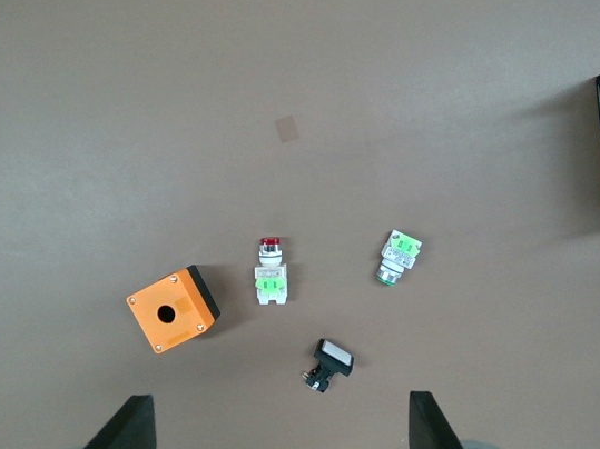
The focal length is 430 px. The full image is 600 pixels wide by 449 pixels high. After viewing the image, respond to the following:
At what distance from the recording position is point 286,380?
56.6 cm

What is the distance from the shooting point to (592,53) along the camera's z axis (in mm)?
504

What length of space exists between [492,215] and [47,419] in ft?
2.166

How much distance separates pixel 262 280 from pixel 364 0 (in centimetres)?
35.9

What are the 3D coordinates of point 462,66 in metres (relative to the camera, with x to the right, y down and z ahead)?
(0.195, -0.190, 0.517)

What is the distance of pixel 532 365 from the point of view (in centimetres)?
53.7

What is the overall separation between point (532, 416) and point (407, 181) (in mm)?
348

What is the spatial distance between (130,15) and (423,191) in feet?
1.386

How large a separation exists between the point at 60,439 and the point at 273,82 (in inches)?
22.35

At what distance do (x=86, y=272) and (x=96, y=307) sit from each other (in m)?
0.048

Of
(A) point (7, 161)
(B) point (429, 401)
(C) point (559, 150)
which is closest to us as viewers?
(B) point (429, 401)

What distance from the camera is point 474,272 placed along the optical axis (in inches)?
21.03

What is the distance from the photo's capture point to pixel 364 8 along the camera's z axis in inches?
20.51

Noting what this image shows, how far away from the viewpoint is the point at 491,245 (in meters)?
0.530

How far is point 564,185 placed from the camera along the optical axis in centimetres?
51.7

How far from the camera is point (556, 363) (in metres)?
0.535

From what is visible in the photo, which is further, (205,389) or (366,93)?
(205,389)

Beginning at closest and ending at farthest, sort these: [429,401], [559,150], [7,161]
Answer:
[429,401], [559,150], [7,161]

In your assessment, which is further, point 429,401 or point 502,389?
point 502,389

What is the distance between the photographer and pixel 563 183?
51.7cm

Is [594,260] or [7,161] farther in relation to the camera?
[7,161]

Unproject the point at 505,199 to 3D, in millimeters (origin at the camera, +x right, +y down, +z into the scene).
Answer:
(254, -31, 524)

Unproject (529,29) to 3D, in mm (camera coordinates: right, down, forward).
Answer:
(271, -231, 508)
